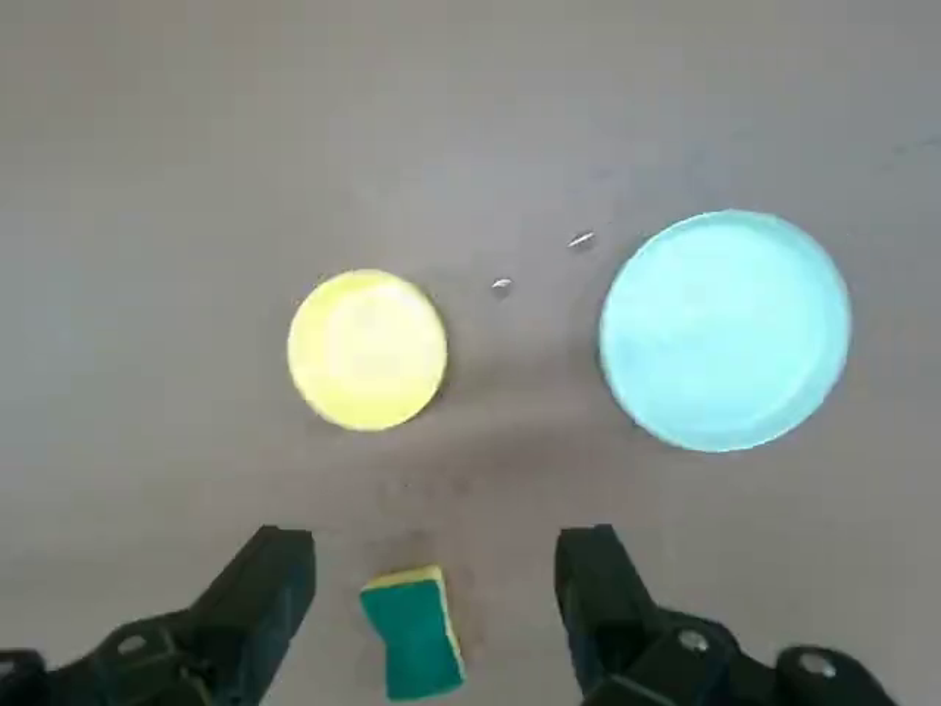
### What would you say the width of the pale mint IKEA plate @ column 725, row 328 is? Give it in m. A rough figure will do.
0.19 metres wide.

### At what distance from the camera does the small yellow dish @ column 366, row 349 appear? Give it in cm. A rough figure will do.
Estimated at 46 centimetres.

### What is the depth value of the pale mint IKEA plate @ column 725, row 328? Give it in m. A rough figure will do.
That's 0.45 metres.

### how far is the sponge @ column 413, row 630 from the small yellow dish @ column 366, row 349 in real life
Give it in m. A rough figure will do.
Looks like 0.24 metres.

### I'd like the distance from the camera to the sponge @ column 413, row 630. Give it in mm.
The camera is 470 millimetres from the sponge @ column 413, row 630.

